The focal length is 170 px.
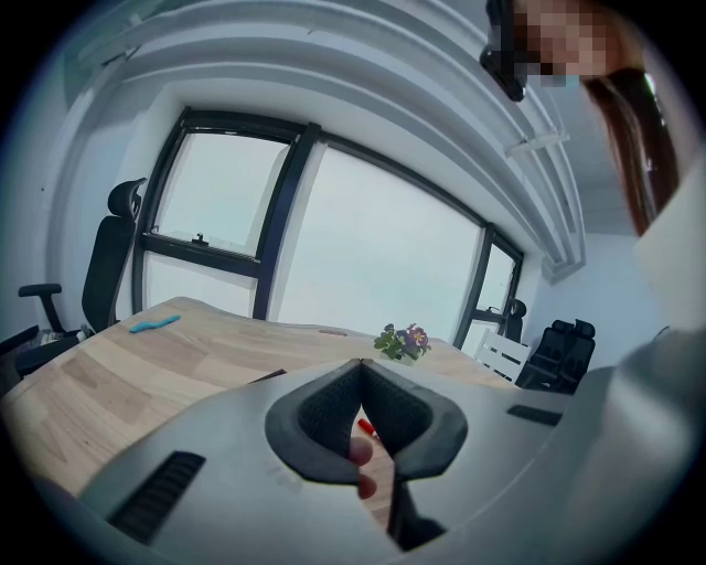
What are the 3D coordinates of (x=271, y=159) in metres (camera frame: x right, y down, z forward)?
(-0.487, -0.701, 0.775)

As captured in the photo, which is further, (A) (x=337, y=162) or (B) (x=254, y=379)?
(A) (x=337, y=162)

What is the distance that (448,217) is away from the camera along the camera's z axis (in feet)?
3.950

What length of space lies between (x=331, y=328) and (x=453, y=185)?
1.227m

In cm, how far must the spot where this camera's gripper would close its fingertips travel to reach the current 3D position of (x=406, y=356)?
39.9

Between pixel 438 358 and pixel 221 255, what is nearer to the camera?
pixel 438 358

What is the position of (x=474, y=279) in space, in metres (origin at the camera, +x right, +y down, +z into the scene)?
(1.095, -0.007, 1.347)

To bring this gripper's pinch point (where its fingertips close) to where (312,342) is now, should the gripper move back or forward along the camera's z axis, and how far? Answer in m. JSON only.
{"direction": "forward", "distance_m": 0.441}

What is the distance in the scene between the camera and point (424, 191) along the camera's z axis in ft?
3.607

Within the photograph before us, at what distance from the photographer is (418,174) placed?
39.78 inches

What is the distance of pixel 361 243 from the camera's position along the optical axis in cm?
103.3

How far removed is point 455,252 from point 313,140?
1.311 metres

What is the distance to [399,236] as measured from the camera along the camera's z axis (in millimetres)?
1102

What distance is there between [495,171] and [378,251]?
110.7 cm

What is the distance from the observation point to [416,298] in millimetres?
1227

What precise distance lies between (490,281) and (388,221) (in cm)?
132.1

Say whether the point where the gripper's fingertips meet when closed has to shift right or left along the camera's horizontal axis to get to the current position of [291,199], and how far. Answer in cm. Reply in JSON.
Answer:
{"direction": "left", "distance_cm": 34.3}

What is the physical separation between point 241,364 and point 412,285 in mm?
1120

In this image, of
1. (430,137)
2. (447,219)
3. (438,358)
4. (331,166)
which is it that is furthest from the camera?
(447,219)

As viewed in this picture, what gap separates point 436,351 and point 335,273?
2.315ft

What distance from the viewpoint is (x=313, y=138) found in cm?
75.2

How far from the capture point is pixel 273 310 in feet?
3.084

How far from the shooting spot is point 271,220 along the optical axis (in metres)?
0.772

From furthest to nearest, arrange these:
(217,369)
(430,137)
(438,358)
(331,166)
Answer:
(331,166)
(430,137)
(438,358)
(217,369)

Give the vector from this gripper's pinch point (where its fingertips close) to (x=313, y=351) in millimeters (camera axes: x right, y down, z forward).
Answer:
(-143, 172, 385)

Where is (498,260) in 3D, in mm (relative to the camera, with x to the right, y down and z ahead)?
(1519, -210, 1460)
